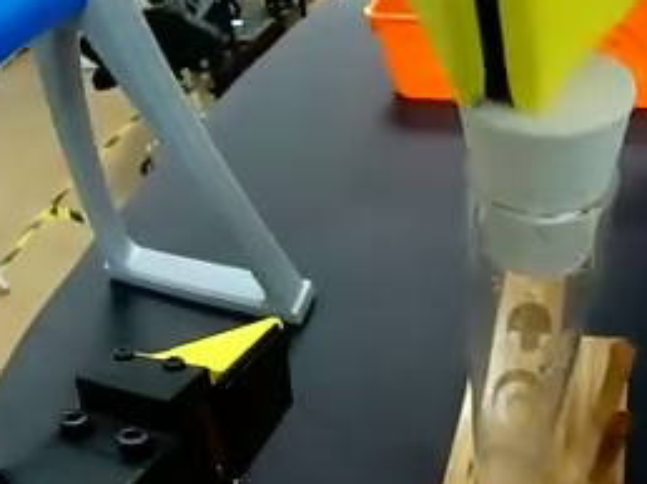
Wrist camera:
Query: Depth to the spot at x=194, y=234, please. [inches] No need to be exact. Just the number.
Result: 16
Query: Depth to the spot at x=99, y=119, please. [inches] No need to be exact. Just the number.
Result: 94
Query: Depth to the spot at x=405, y=392, please. [inches] No need to be exact. Just the number.
Result: 11
